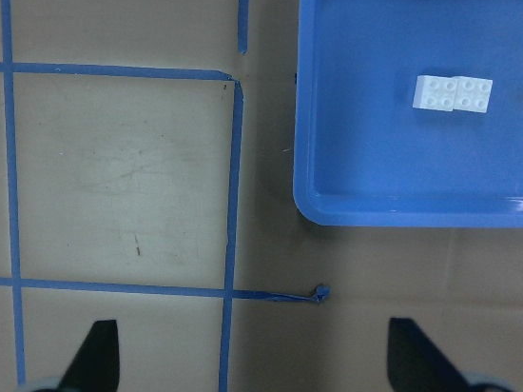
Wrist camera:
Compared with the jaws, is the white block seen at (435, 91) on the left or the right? right
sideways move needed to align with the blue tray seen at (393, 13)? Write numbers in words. right: fifteen centimetres
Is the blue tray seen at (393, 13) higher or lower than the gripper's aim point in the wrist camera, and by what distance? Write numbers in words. up: seventeen centimetres
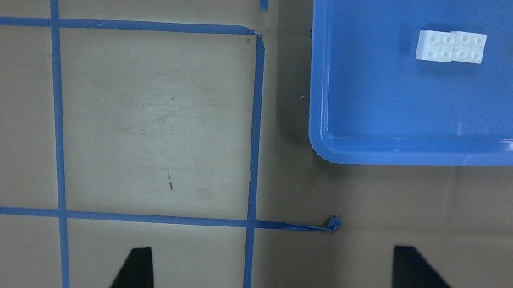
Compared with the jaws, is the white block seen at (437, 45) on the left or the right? right
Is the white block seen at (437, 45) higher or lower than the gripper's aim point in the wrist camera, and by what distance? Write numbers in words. up: ten centimetres
